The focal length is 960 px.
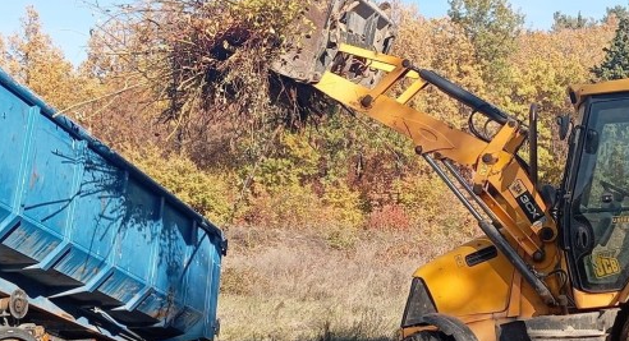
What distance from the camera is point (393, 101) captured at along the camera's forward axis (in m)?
8.09

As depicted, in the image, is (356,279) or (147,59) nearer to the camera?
(147,59)

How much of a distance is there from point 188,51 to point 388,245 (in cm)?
1552

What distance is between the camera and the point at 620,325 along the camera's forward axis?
6.99 metres

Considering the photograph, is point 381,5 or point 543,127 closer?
point 381,5

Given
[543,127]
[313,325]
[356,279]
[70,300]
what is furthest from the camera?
[543,127]

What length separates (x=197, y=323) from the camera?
32.0 ft

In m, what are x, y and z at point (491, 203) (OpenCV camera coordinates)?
(1.41, 0.26, 7.58)

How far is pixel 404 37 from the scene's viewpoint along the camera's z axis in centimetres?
3506

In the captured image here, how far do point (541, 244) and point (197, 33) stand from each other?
11.3 feet

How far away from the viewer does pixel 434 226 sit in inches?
1010

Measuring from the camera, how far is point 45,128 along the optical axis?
755 cm

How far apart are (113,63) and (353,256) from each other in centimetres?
1456

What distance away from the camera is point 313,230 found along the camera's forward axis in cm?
2477

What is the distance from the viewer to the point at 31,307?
815cm

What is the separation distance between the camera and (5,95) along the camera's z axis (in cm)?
711

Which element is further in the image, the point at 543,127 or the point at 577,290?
the point at 543,127

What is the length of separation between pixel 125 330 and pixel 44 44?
34.0 meters

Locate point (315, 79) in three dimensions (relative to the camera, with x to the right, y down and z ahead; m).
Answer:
(0.01, -0.77, 8.26)

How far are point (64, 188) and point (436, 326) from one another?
3.11 m

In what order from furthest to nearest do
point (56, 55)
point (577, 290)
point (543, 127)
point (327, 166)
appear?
1. point (56, 55)
2. point (543, 127)
3. point (327, 166)
4. point (577, 290)

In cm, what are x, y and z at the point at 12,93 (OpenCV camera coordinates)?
(-219, -55, 720)

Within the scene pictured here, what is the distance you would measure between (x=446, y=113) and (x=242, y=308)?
16.2ft
